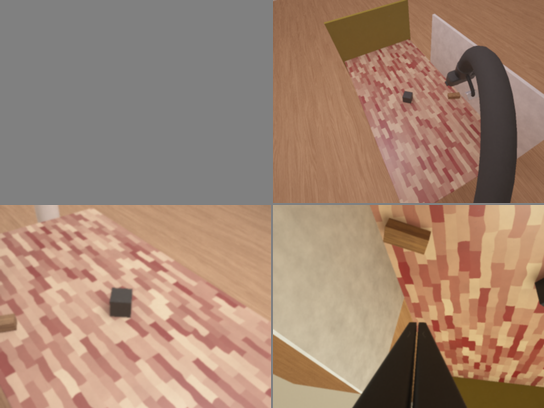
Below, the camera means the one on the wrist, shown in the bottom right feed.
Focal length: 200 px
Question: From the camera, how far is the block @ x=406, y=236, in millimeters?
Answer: Looks like 288 mm.

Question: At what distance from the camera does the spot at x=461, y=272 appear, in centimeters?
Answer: 35.4 cm from the camera.

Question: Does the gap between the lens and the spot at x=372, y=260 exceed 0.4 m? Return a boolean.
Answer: True

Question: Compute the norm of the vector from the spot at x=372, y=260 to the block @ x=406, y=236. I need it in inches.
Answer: 20.2 in

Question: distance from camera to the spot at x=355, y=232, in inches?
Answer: About 25.9 in.

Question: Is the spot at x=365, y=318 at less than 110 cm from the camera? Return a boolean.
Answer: True

